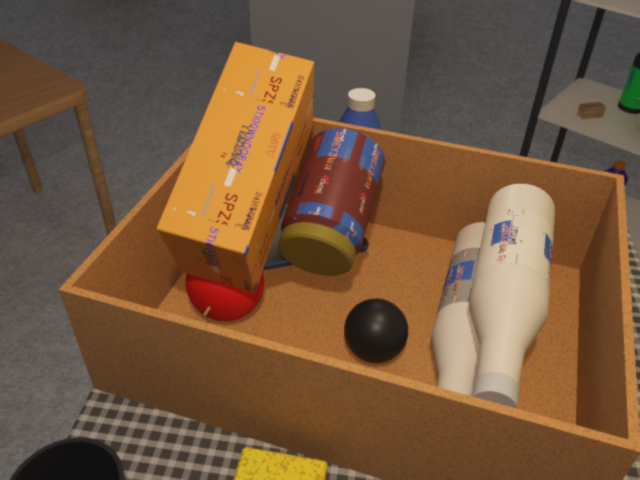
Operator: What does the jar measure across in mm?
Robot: My estimate is 70 millimeters.
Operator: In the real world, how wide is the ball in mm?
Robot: Just about 55 millimeters.
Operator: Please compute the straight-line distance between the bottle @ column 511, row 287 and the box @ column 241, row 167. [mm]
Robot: Looks like 222 millimeters.
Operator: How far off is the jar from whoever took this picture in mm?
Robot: 528 millimeters.
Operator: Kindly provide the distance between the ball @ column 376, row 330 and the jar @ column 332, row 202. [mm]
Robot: approx 113 millimeters
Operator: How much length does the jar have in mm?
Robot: Estimated 132 millimeters.
